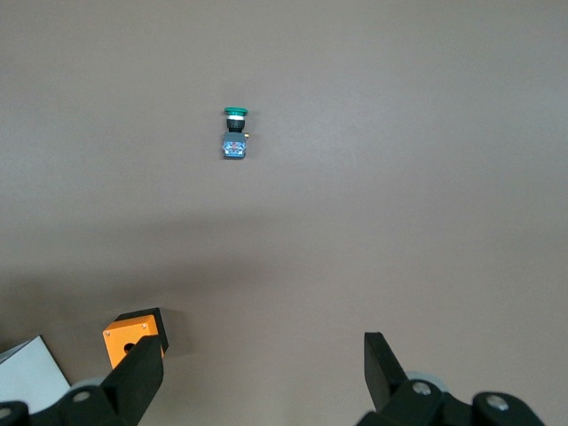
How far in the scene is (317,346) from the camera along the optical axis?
0.633m

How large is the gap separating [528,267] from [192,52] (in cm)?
70.5

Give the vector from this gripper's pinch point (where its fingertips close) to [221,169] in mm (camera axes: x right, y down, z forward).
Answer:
(-98, -135, 415)

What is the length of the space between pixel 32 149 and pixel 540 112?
2.826 ft

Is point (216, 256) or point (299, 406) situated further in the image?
point (299, 406)

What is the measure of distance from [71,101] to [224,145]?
0.260 meters

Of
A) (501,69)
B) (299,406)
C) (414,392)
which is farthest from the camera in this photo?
(299,406)

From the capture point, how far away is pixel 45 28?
53.1 cm

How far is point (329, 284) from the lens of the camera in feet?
2.023

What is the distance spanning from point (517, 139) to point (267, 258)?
486mm

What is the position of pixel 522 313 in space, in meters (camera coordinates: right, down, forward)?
(0.448, 0.189, 0.645)

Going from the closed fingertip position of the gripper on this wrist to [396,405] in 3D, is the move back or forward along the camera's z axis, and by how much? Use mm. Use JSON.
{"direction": "back", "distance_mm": 66}

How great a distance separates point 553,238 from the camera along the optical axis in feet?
2.054

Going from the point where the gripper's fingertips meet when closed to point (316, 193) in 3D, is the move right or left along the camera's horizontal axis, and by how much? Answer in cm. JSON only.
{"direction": "right", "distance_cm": 6.3}

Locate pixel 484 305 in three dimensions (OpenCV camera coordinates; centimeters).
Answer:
(37.1, 17.1, 63.9)

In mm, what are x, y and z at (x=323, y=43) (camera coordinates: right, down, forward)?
(61, -279, 556)

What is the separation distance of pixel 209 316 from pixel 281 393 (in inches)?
8.01

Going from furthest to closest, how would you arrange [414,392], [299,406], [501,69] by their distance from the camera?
[299,406] → [501,69] → [414,392]

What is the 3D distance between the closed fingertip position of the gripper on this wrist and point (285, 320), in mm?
478

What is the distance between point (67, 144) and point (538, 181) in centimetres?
81.3

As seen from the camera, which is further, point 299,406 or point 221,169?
point 299,406

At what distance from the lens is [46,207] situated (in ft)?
1.870

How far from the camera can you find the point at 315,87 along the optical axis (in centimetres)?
56.7

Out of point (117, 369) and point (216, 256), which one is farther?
point (216, 256)

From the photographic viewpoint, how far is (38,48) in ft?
1.753

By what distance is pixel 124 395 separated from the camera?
11.6cm

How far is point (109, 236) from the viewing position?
0.583m
